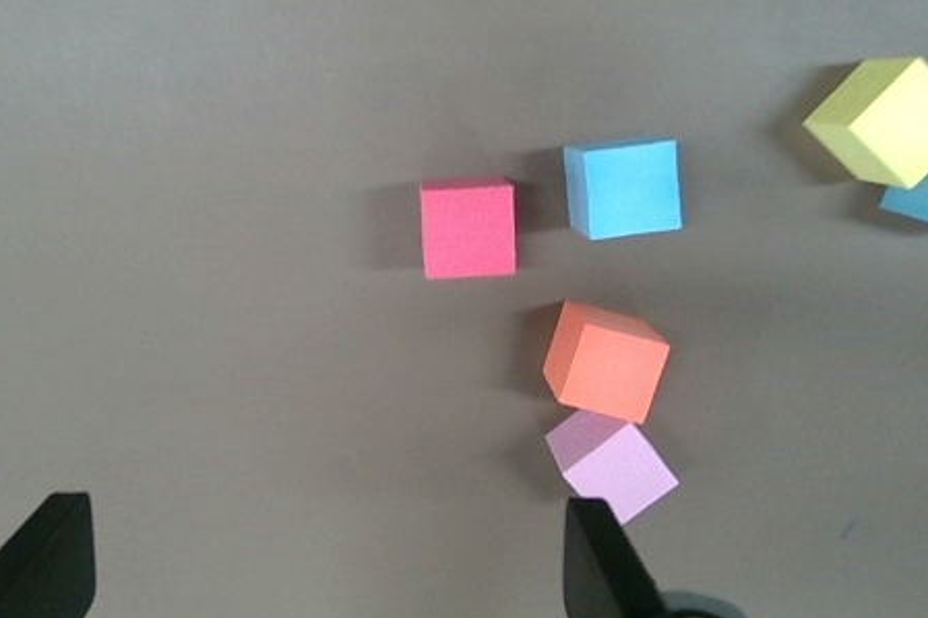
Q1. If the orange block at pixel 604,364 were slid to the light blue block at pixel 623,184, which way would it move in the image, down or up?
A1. Up.

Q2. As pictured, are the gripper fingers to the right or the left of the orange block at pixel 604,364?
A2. Left.

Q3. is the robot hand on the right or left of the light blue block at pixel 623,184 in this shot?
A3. Left.

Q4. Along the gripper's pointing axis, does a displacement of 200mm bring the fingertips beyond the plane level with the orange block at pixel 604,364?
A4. No.

